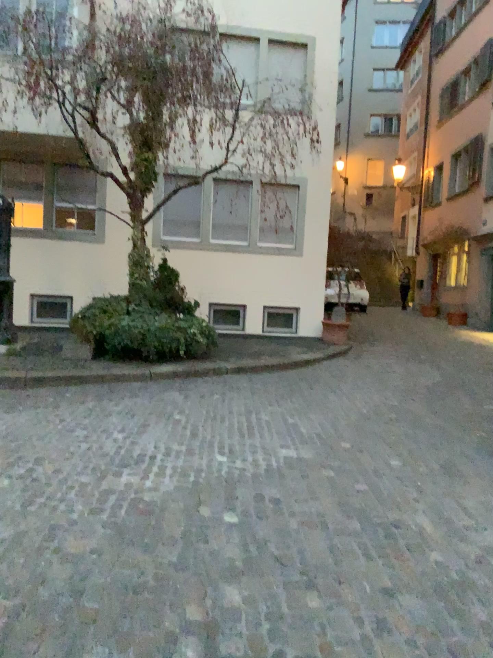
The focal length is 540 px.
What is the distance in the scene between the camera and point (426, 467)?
3.94 m

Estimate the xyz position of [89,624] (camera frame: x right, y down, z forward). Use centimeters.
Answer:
(-57, 110, 199)

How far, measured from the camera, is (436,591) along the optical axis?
2.36 metres

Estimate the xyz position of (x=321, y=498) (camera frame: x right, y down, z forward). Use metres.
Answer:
(0.46, 1.07, 3.29)

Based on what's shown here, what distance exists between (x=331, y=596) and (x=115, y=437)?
2.30 m

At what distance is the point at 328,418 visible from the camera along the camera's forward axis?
15.9 feet

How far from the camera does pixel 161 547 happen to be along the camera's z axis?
2.57 meters

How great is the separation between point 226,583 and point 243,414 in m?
2.67

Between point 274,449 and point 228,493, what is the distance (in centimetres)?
86

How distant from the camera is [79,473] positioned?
11.3ft

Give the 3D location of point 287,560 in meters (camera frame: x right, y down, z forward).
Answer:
(0.20, 1.11, 2.53)

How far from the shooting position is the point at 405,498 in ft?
11.0

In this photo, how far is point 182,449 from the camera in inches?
156

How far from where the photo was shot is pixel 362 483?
358 centimetres

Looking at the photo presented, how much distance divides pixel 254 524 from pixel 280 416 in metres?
2.04

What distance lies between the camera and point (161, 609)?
2094 millimetres
